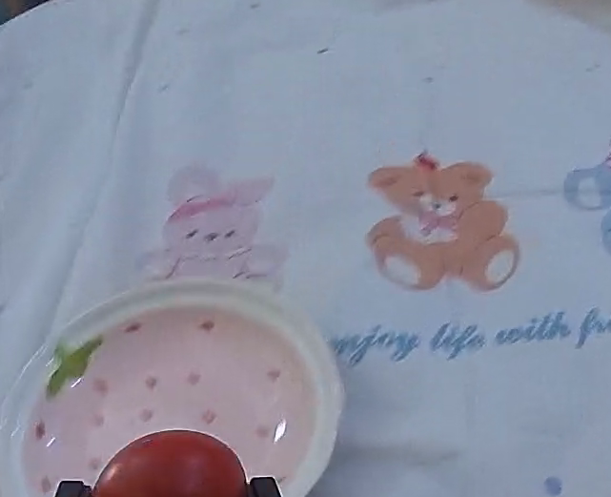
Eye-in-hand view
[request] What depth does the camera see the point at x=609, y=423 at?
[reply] In this image, the depth of the point at x=609, y=423 is roughly 27.4 cm.
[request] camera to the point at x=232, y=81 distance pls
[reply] The point at x=232, y=81 sits 59.5 cm from the camera.
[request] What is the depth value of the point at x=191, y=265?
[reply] The depth of the point at x=191, y=265 is 41.8 cm.
